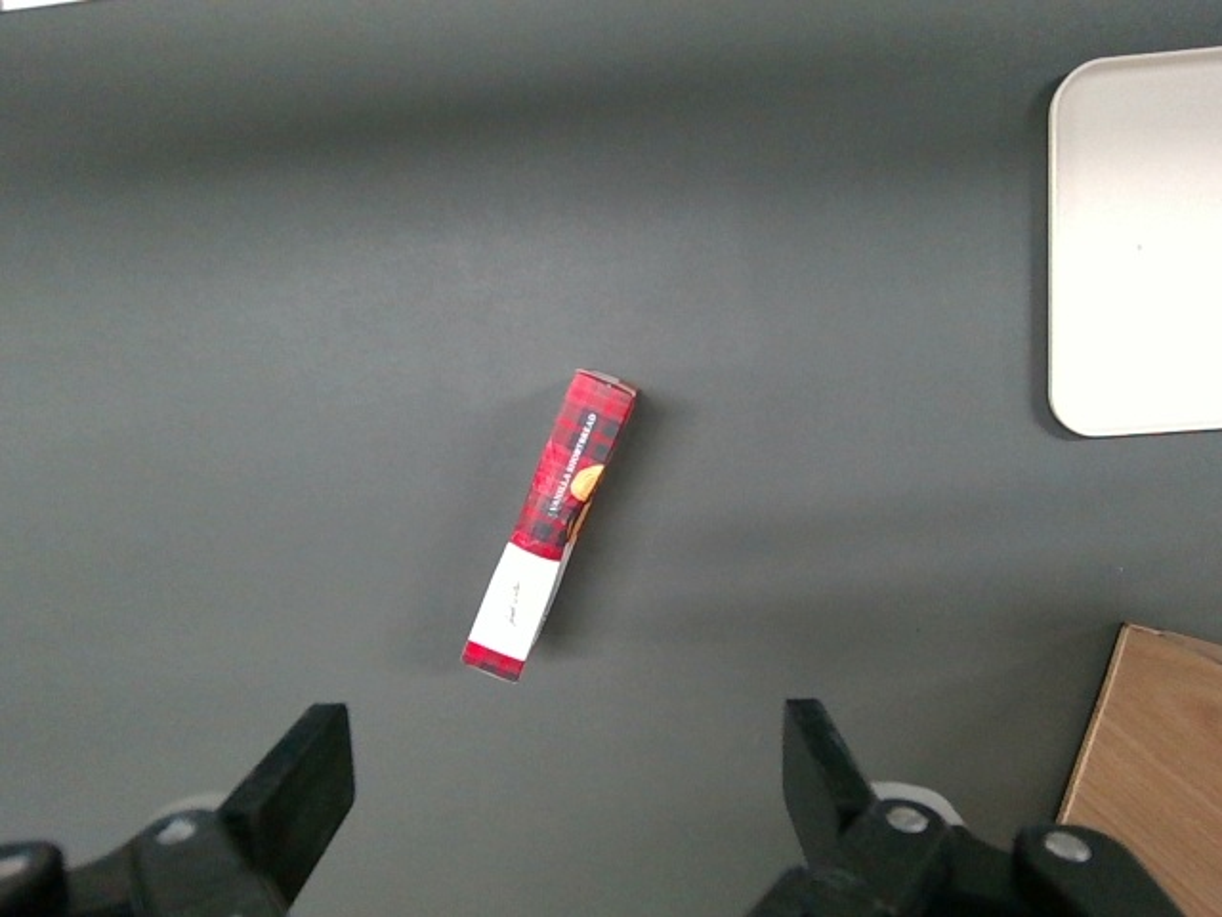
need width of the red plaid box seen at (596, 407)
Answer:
The real-world width of the red plaid box seen at (596, 407) is close to 4.0cm.
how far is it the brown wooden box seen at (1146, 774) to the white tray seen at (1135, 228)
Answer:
The segment joining the brown wooden box seen at (1146, 774) and the white tray seen at (1135, 228) has a length of 38.5cm.
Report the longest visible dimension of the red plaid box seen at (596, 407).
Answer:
The object referred to as the red plaid box seen at (596, 407) is roughly 21.7cm long.
